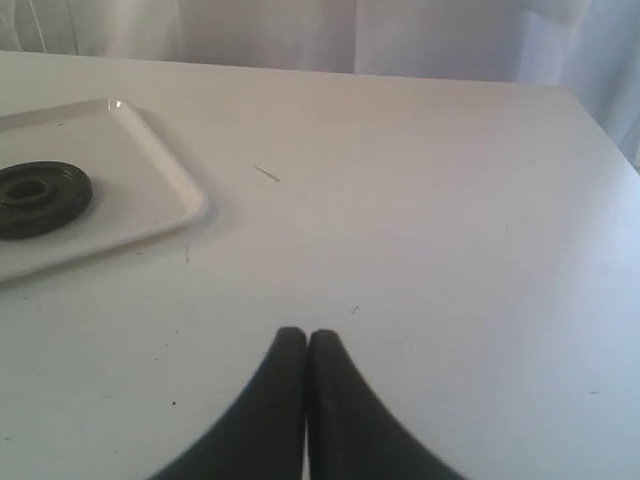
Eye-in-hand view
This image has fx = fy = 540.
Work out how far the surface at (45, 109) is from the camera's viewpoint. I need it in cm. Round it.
57 centimetres

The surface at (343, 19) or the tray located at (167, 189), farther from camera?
The surface at (343, 19)

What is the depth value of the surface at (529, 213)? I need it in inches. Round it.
18 inches

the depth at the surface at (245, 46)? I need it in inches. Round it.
29 inches

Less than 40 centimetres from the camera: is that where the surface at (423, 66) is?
No

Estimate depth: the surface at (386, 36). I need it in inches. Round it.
28 inches

